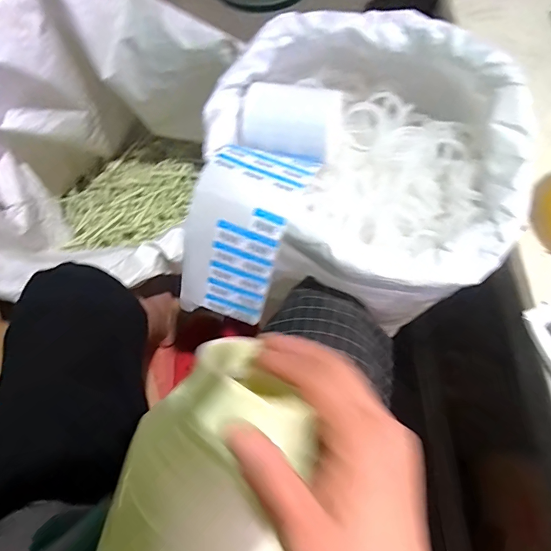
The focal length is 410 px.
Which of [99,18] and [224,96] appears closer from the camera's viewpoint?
[224,96]

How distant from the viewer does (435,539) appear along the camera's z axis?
796 millimetres

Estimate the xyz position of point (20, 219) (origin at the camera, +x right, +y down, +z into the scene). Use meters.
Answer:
(-0.526, -0.116, 0.846)

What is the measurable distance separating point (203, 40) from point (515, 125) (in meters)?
0.522

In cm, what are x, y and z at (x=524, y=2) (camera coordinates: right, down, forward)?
(37.1, -40.6, 61.0)

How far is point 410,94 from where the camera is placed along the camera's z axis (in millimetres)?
639

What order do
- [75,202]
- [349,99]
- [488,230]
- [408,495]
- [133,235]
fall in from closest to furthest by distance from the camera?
[408,495] < [488,230] < [349,99] < [133,235] < [75,202]

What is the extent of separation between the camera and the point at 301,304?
480mm

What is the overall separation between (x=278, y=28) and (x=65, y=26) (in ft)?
1.584

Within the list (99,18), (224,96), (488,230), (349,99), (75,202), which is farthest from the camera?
(75,202)

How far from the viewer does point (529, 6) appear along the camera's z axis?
60.7 centimetres

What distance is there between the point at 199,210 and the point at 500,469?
0.739 m

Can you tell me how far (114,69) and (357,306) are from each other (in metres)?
0.668

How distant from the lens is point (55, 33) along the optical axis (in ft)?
2.435

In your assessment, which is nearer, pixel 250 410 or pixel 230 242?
pixel 250 410

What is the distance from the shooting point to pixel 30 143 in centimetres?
86.5

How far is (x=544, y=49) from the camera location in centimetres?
57.3

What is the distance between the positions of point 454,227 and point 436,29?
0.806ft

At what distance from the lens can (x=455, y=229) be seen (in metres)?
0.447

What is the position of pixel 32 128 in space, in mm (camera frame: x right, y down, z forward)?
(-498, -302, 840)

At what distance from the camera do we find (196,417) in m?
0.226

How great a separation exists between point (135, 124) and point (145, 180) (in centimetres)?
16.3

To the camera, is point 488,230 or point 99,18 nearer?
point 488,230
